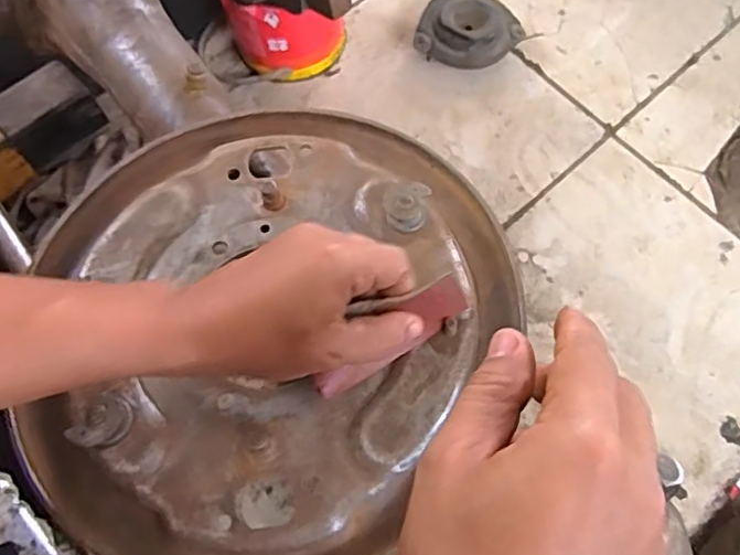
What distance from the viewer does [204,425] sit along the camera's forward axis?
380 mm

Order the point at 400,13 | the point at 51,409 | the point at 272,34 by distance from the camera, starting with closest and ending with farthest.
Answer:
the point at 51,409
the point at 272,34
the point at 400,13

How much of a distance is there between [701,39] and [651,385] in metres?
0.523

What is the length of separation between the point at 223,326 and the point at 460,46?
26.79 inches

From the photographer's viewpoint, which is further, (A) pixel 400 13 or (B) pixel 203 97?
(A) pixel 400 13

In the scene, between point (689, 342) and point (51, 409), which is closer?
point (51, 409)

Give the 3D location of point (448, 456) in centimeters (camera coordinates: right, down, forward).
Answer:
(2.5, 5.7, 20.8)

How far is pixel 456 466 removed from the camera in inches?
8.02

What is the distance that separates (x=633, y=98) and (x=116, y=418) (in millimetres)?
790

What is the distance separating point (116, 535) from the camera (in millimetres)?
366

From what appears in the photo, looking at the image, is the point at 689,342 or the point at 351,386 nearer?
the point at 351,386

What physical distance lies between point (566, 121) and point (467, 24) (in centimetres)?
18.8

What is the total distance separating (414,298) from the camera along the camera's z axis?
1.211 feet

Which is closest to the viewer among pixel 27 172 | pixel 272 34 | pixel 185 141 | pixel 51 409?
pixel 51 409

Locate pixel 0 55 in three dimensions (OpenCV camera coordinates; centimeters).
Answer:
(-41.1, -24.8, 77.5)

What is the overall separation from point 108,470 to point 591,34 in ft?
2.805

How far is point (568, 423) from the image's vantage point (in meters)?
0.192

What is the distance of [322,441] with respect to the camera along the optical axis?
14.54 inches

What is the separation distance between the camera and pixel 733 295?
0.773 meters

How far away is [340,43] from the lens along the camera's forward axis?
2.974 ft

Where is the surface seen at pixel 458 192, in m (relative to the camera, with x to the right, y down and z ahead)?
(0.061, -0.058, 0.446)

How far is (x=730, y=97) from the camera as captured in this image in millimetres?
877

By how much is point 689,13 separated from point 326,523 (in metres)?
0.920
